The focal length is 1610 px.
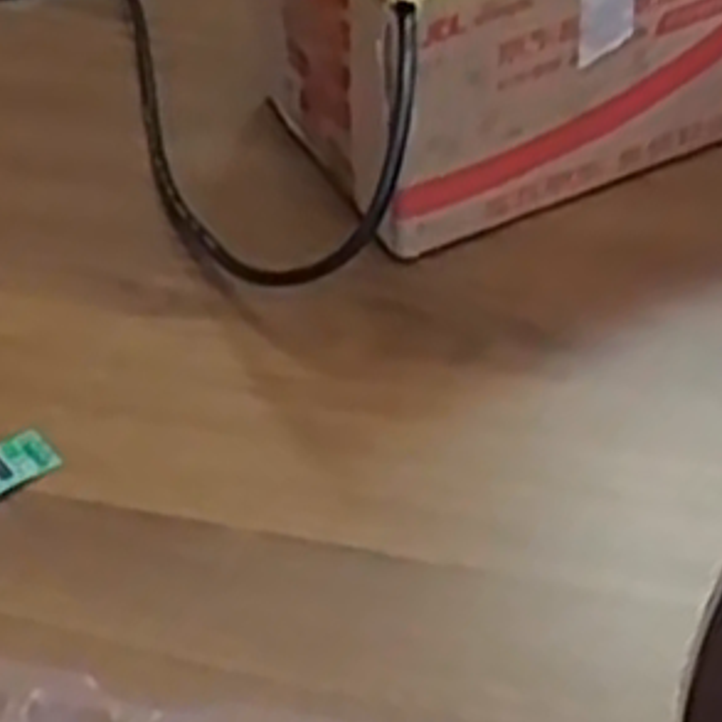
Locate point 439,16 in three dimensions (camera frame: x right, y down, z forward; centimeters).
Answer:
(2.1, -9.1, 43.6)

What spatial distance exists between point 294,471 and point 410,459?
0.103 ft

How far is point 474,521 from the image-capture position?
0.421 meters

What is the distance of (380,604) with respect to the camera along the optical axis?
404 millimetres

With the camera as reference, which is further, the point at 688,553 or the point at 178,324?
the point at 178,324

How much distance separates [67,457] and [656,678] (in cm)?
17.3

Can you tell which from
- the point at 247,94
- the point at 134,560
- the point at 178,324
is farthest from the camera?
the point at 247,94

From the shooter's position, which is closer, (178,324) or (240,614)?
(240,614)

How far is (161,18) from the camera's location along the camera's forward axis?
1.891 feet

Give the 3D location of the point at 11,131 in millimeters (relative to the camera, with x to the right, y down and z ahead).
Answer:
(-117, -76, 543)

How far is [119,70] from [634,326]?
0.206 meters

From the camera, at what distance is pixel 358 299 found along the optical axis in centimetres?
48.7

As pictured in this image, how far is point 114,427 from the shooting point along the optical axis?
45.5 centimetres

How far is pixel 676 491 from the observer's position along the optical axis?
0.429 m

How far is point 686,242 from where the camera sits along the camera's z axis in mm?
502

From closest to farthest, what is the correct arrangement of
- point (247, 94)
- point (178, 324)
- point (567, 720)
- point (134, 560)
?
point (567, 720) < point (134, 560) < point (178, 324) < point (247, 94)

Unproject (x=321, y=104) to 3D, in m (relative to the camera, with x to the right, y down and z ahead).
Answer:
(-0.012, -0.078, 0.500)

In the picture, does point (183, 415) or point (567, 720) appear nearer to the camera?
point (567, 720)

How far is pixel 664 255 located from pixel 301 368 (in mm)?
119

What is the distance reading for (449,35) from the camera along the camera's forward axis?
44.2 cm

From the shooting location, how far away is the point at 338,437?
17.34 inches

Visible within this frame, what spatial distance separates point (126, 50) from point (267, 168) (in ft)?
0.269

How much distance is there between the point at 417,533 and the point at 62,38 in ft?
0.834
